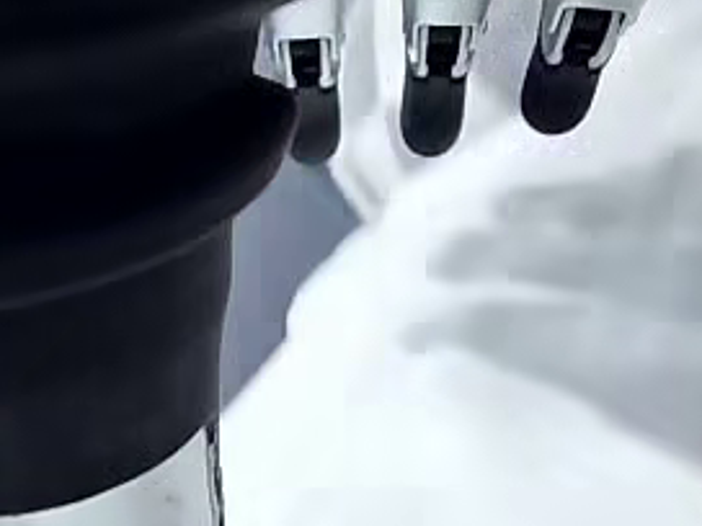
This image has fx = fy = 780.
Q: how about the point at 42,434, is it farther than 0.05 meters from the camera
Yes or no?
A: yes
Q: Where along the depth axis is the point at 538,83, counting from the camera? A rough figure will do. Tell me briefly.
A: It's 0.17 meters away.
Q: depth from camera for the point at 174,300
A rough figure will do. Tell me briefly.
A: Around 0.06 meters.
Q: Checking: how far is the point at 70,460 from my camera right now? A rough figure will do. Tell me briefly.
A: I'd say 0.06 meters.
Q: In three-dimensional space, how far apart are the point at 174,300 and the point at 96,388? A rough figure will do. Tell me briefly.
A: Just about 0.01 meters.
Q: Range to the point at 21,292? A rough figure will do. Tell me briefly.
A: Its depth is about 0.05 meters.
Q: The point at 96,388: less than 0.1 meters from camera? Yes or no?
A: yes
